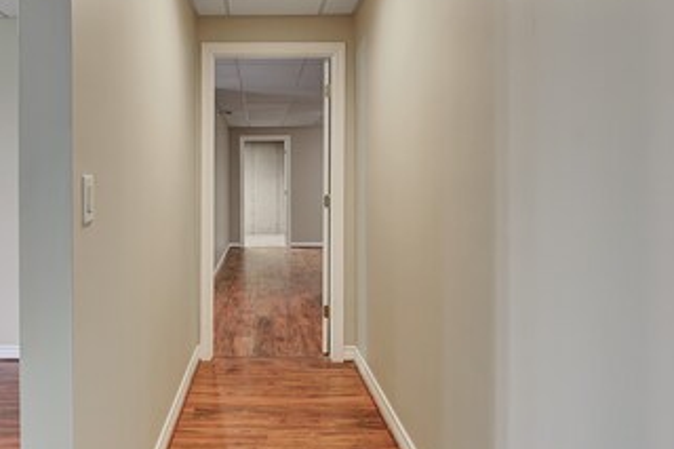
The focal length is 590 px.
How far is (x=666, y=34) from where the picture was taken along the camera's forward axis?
0.96 m

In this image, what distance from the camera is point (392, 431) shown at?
9.37 feet

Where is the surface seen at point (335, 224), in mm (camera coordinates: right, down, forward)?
(-32, -8, 3970)

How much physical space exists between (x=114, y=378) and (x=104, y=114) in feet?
2.56

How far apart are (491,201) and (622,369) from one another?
0.60 metres

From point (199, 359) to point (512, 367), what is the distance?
2725 millimetres

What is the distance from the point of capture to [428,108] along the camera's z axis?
2.20 metres

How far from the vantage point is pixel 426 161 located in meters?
2.24

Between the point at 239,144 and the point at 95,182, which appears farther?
the point at 239,144

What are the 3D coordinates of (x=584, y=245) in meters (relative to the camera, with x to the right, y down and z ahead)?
(0.46, 0.03, 1.21)

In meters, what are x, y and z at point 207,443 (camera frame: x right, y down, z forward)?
(-0.60, 0.98, 2.66)

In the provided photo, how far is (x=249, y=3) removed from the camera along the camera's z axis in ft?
11.4

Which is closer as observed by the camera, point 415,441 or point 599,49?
point 599,49

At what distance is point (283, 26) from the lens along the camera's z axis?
3.80 m

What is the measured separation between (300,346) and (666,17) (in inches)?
145

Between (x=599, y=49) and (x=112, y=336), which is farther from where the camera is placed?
(x=112, y=336)

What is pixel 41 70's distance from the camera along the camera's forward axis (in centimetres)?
123

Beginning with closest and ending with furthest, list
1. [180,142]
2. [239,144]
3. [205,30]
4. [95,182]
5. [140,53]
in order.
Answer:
[95,182]
[140,53]
[180,142]
[205,30]
[239,144]

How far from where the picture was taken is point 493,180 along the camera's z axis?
1609mm

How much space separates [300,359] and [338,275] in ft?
2.04

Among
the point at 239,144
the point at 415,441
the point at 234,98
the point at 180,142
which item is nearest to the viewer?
the point at 415,441

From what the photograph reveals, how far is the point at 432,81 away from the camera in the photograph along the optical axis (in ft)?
7.02

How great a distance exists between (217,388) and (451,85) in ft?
7.42
